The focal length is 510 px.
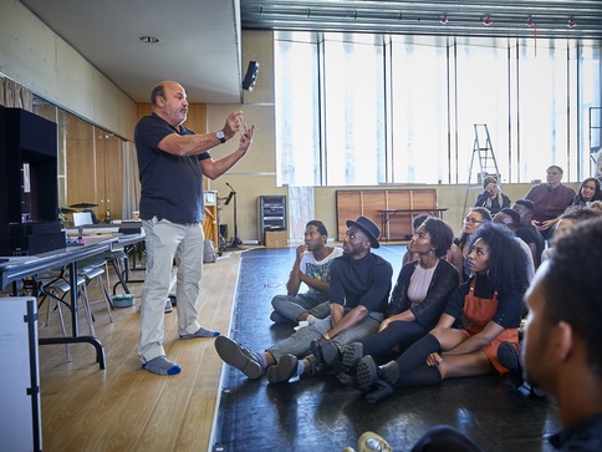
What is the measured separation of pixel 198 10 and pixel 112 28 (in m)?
1.19

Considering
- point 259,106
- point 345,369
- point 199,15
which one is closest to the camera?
point 345,369

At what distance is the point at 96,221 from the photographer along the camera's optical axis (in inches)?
269

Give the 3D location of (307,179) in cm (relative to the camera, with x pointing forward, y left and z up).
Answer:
(1108, -15, 100)

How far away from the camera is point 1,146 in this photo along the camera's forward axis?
197cm

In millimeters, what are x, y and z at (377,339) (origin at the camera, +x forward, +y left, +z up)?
(2692, -402, -594)

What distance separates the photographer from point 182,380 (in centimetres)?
265

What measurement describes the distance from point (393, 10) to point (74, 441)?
31.0ft

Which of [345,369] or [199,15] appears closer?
[345,369]

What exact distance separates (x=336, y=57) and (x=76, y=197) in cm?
640

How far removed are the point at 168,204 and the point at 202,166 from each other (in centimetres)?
48

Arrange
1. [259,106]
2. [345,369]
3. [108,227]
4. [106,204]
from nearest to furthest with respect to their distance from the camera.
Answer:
[345,369]
[108,227]
[106,204]
[259,106]

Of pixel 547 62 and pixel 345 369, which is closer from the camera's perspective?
pixel 345 369

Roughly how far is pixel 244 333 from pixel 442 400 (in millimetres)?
1669

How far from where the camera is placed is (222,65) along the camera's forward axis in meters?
7.67

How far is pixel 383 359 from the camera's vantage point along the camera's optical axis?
9.29 ft

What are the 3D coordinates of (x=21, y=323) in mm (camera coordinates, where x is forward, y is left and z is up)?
(1583, 839, -292)

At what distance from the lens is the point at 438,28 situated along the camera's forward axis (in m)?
10.5

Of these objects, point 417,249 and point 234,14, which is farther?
point 234,14

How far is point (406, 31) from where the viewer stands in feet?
35.3

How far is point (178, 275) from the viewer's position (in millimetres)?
3203

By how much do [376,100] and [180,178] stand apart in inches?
354

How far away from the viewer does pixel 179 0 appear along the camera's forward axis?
5212 millimetres
